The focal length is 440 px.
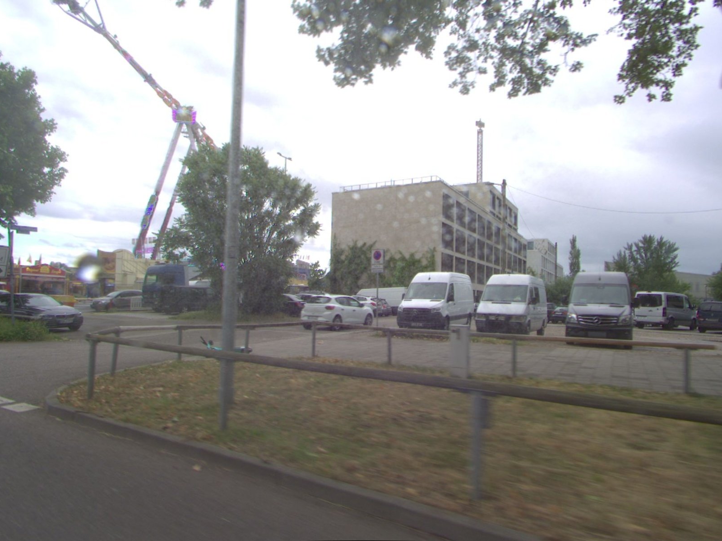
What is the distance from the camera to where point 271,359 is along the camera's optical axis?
963 centimetres

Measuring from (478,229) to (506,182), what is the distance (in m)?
37.0

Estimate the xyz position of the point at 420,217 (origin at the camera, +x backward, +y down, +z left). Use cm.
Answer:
(-5044, -582, -682)

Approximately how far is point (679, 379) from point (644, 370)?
3.41ft

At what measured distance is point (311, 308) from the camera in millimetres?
18736

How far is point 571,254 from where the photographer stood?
67.4 metres

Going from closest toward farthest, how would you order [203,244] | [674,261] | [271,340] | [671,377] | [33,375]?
[33,375] → [671,377] → [271,340] → [203,244] → [674,261]

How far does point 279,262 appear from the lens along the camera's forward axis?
26737mm

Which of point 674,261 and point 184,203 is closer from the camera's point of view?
point 184,203

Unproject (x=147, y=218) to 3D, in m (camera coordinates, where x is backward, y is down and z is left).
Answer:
(-74.43, -8.41, 35.71)

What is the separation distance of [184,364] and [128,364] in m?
1.30

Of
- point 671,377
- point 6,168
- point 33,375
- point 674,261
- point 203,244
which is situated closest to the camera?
point 33,375

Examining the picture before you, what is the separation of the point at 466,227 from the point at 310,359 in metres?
50.6

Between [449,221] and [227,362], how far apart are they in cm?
4521

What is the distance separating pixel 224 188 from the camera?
2304 centimetres

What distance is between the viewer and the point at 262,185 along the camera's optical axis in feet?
91.2

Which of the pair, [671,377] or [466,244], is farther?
[466,244]

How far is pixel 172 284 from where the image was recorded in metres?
32.5

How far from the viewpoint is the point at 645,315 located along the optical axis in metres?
28.5

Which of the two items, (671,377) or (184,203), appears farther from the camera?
(184,203)

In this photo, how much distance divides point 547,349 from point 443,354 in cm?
377

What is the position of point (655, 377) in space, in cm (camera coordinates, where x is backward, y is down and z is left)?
(-849, 198, -566)

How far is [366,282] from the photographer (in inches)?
2101
